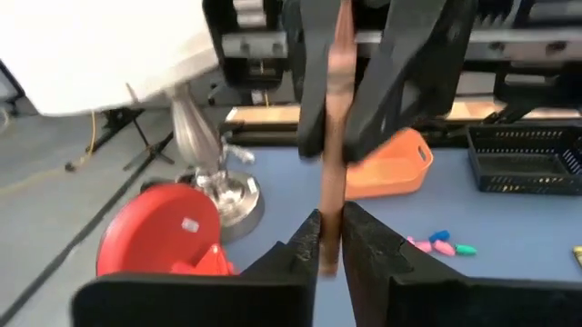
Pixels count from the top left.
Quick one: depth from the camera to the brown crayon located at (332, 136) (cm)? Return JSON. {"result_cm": 8.9}
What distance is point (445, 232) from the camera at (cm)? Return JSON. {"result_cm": 37.8}
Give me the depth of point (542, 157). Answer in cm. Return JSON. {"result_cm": 46.4}
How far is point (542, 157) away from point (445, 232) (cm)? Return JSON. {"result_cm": 24.1}
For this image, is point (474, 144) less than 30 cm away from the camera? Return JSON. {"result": false}
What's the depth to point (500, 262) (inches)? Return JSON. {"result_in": 13.6}
